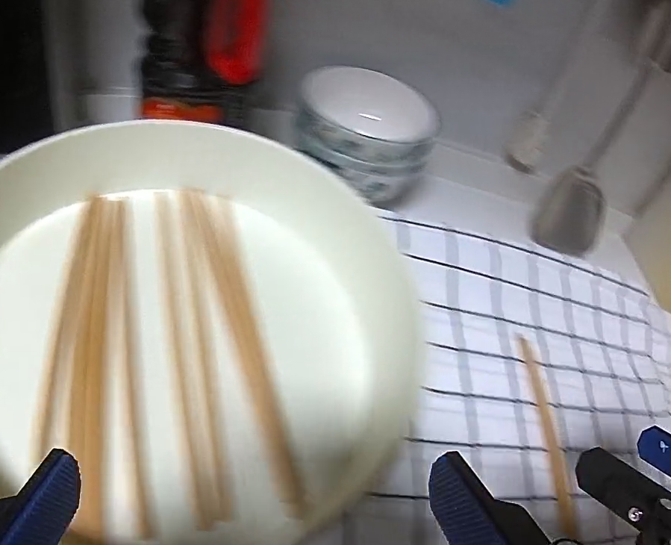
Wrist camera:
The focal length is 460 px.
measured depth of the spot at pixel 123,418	0.21 m
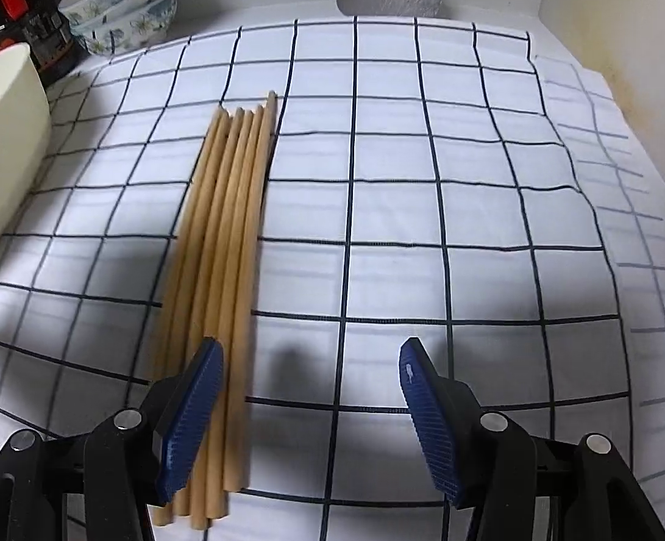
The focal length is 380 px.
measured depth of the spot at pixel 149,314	0.17 m
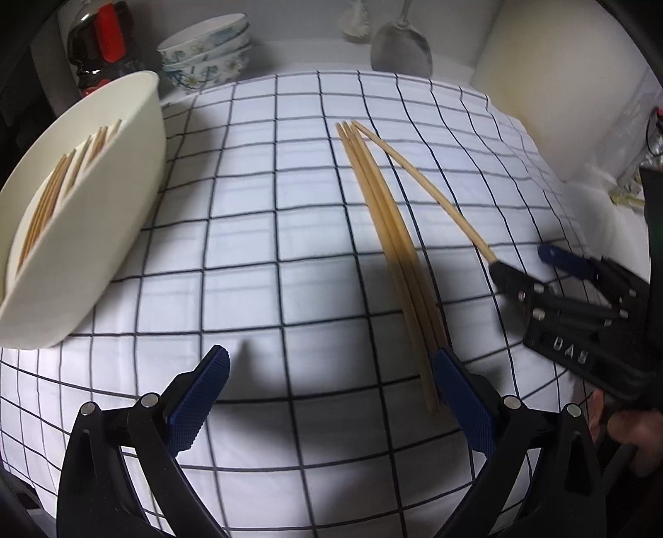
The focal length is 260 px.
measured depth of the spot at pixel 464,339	0.14 m
